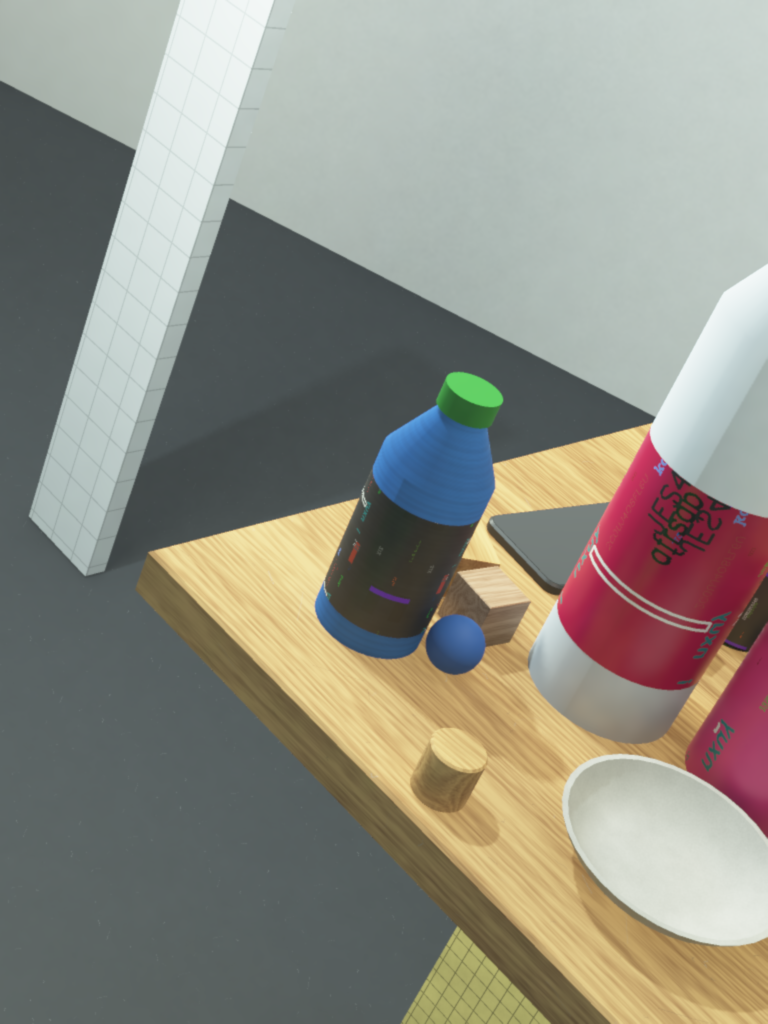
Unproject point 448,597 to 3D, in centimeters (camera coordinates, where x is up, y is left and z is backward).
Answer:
(-4.7, -3.6, -83.6)

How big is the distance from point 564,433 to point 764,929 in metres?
2.65

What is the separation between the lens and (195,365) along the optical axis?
295.5 cm

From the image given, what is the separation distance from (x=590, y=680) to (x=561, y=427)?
256.1 centimetres

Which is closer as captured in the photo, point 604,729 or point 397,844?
point 397,844

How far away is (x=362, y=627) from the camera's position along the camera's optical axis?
2.561 ft

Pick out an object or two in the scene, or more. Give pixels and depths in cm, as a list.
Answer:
- ball (455, 644): 78.2 cm
- bowl (669, 849): 74.4 cm

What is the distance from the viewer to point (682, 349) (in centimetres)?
346.6

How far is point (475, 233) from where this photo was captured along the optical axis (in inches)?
138.56

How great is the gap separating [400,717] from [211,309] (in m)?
2.50

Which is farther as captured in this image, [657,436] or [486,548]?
[486,548]

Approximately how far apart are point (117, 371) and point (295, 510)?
0.59 m

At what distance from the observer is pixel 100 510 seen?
2.24 meters

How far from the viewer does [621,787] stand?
2.480 ft

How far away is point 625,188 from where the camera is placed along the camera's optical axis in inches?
132.26

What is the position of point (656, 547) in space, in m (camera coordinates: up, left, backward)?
(-0.018, -0.136, -0.751)

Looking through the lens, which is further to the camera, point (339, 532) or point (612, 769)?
point (339, 532)

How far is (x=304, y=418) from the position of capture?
2941 mm
